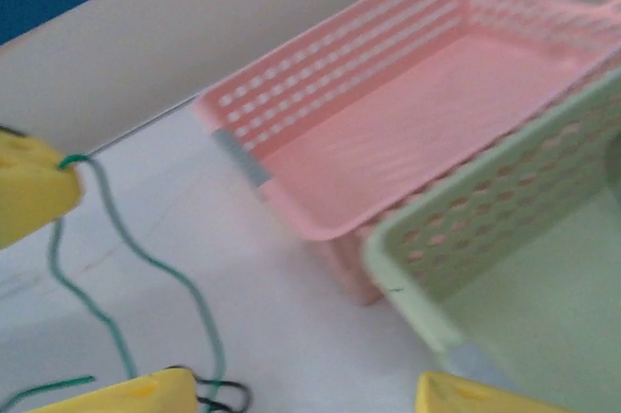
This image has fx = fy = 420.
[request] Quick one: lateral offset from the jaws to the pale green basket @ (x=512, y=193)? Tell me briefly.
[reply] About 108 millimetres to the right, I think.
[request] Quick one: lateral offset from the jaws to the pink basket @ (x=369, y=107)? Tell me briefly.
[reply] About 60 millimetres to the right, I think.
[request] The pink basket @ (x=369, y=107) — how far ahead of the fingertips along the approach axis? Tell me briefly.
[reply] Roughly 336 millimetres ahead of the tips.
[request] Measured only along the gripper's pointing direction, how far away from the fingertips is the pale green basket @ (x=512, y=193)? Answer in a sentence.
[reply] The pale green basket @ (x=512, y=193) is 136 millimetres ahead.
